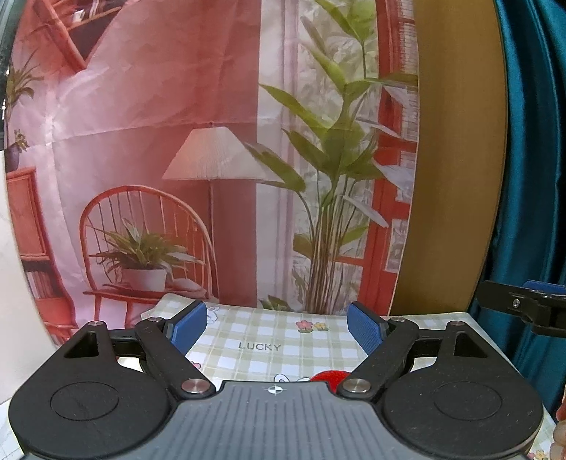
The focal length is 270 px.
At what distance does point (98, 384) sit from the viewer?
0.049 m

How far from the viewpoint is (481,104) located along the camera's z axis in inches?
20.20

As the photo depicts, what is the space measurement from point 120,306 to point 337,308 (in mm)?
666

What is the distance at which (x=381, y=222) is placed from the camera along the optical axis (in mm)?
643

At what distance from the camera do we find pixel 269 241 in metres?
0.671

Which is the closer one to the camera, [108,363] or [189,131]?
[108,363]

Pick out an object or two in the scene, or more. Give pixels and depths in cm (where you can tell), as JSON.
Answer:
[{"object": "checked tablecloth", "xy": [280, 344], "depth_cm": 57.6}, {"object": "printed backdrop", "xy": [207, 158], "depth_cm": 58.0}, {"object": "wooden panel", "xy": [455, 176], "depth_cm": 59.0}, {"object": "red bowl", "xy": [329, 377]}]

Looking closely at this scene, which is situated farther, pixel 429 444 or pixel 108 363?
pixel 108 363

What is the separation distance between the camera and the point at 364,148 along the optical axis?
583mm

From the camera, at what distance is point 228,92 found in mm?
529

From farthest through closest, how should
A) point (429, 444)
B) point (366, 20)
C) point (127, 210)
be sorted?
point (127, 210)
point (366, 20)
point (429, 444)

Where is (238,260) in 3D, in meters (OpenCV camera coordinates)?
(-0.113, 0.079, 0.698)

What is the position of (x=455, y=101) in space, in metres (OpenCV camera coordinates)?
(0.430, -0.323, 0.526)

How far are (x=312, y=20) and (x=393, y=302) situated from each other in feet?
2.465

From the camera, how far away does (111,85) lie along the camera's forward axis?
487 mm

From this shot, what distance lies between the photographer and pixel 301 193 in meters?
0.623

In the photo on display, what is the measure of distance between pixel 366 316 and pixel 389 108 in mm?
578

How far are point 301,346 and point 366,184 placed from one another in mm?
397
